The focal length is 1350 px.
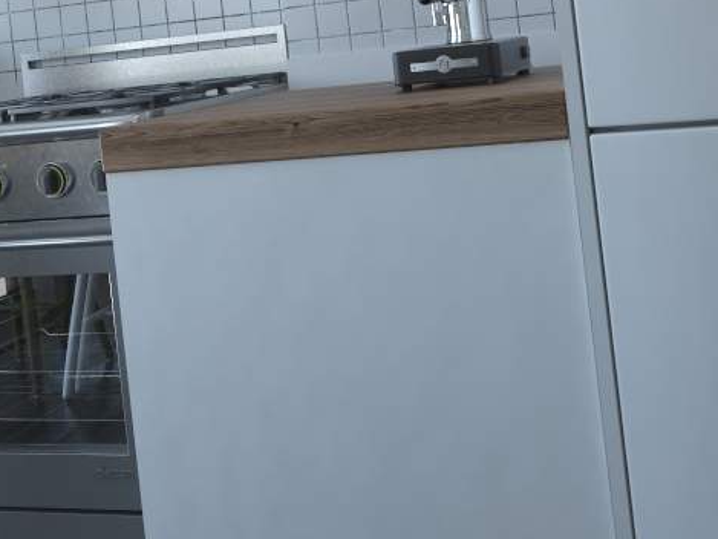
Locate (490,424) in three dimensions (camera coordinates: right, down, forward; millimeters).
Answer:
(196, 225, 2096)

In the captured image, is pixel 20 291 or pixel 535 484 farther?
pixel 20 291

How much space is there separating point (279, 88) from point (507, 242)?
104cm

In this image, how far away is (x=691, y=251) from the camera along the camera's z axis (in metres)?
1.91

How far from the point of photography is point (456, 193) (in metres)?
2.04

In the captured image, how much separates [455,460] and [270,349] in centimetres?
33

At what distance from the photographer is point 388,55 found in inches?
108

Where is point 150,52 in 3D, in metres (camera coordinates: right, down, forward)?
(-0.49, -0.50, 3.11)

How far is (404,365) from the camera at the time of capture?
212cm

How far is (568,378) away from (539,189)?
0.28m

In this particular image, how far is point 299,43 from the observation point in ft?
9.24

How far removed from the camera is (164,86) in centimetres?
292

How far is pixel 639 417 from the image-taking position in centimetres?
200

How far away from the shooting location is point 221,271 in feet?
7.22

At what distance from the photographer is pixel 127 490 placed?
2.56 metres

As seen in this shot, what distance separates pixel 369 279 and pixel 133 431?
50 cm

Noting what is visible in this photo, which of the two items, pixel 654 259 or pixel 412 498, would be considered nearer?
pixel 654 259

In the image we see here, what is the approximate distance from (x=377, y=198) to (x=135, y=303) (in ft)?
1.54

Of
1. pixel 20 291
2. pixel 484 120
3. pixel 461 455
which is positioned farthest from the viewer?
pixel 20 291

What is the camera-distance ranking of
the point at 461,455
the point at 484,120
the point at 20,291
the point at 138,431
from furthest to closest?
the point at 20,291 → the point at 138,431 → the point at 461,455 → the point at 484,120

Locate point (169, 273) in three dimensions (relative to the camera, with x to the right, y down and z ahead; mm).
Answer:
(-309, 5, 2237)

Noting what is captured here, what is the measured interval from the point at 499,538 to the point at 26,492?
0.98m

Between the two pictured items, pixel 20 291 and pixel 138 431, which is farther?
pixel 20 291
